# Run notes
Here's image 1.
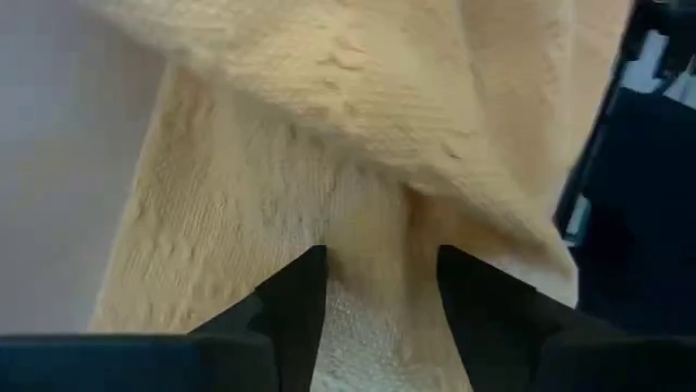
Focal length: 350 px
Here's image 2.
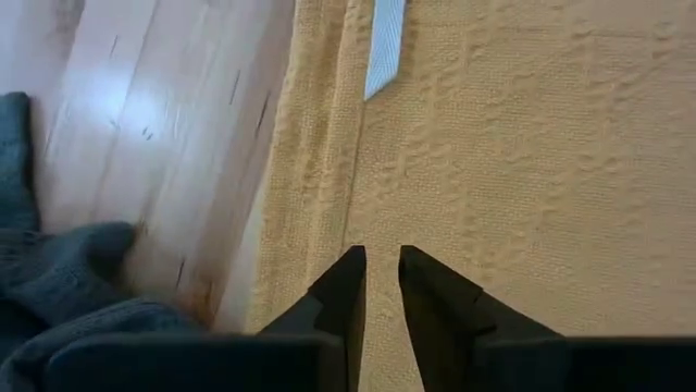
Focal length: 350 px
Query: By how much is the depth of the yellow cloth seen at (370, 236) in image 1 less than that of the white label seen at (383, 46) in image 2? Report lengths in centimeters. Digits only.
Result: 6
